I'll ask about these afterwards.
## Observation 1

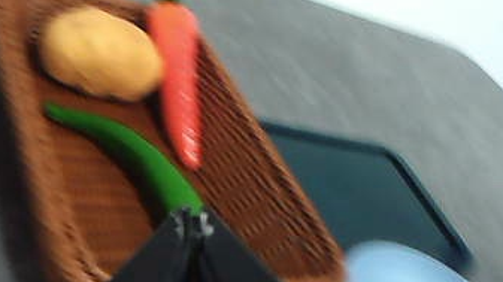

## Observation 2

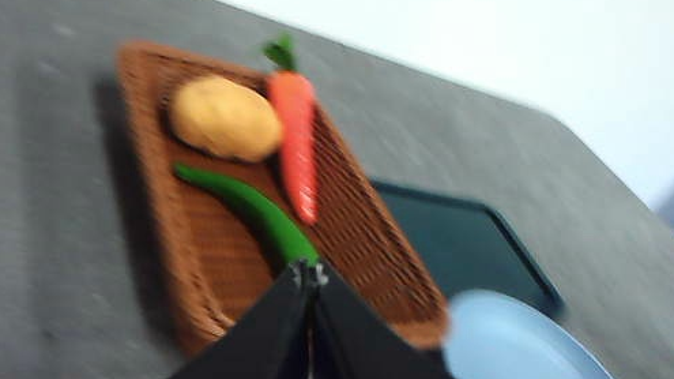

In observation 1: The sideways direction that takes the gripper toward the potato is left.
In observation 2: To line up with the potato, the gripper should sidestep left.
